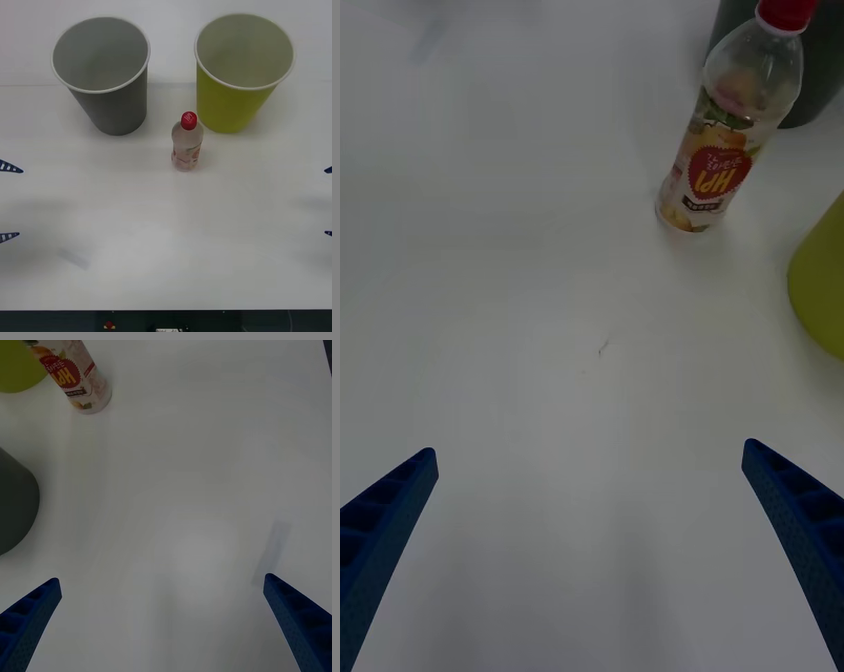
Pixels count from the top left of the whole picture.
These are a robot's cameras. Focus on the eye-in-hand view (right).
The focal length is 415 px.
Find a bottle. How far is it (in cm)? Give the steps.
Position in the image: (730, 126)
Opposite edges: (698, 97), (777, 126)
Size in pixels = sqrt((777 - 698)^2 + (126 - 97)^2) = 84 px
True size ≈ 5.9 cm
Depth = focal length * true size / size in pixels = 415 * 5.9 / 84 = 29.1 cm
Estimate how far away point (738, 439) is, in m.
0.342
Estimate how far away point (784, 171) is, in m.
0.452
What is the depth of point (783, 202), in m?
0.437
